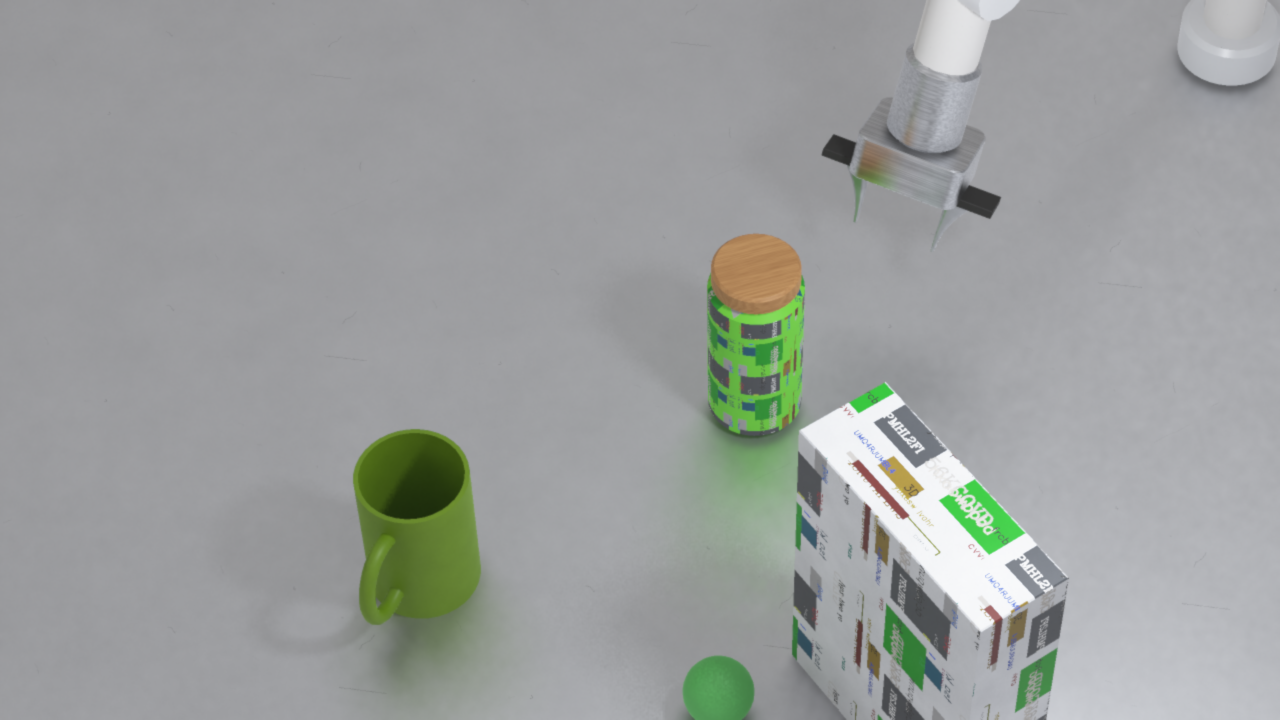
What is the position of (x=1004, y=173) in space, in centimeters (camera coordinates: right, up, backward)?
(25.1, 12.8, -203.0)

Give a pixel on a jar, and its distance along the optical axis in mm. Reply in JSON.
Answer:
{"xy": [755, 334], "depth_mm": 1806}

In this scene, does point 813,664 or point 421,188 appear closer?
point 813,664

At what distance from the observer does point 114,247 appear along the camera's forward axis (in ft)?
6.584

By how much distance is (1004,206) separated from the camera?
6.599ft

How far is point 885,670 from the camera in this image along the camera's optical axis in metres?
1.669

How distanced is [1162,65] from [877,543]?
63.4cm

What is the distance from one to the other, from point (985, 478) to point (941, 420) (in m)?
0.053

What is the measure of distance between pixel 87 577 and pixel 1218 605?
69.9cm

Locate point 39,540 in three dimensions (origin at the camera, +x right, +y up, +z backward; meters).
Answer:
(-0.378, -0.114, -1.856)

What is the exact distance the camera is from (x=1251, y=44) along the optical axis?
205.3cm

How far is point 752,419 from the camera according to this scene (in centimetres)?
187.4

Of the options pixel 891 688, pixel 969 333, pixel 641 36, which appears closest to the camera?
pixel 891 688

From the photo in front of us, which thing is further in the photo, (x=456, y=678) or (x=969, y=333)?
(x=969, y=333)

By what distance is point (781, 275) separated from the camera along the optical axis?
70.74 inches

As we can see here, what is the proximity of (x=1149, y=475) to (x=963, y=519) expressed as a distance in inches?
13.04

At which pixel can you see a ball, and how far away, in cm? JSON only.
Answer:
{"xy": [718, 689], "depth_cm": 172.9}

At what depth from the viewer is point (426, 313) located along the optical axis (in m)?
1.964

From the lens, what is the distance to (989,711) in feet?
5.264
